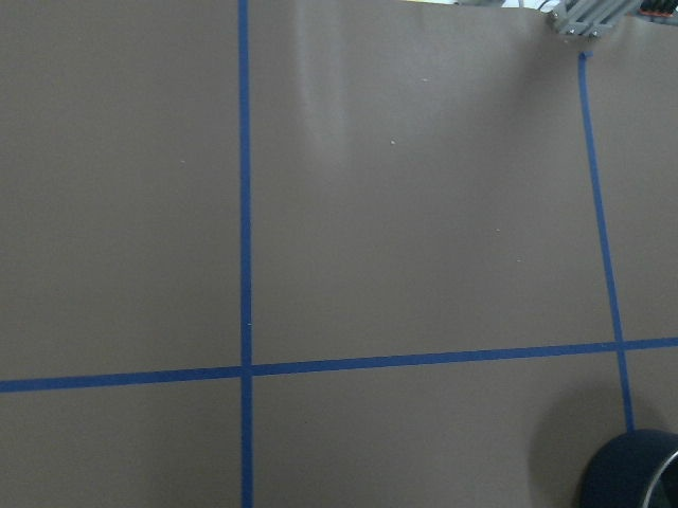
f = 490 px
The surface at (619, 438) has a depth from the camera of 48.3 cm.
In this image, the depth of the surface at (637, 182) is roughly 55.4 cm.
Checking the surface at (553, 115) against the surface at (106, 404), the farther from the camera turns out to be the surface at (553, 115).
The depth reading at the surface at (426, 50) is 52.3 cm.
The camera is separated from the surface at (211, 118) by 46.8 cm.
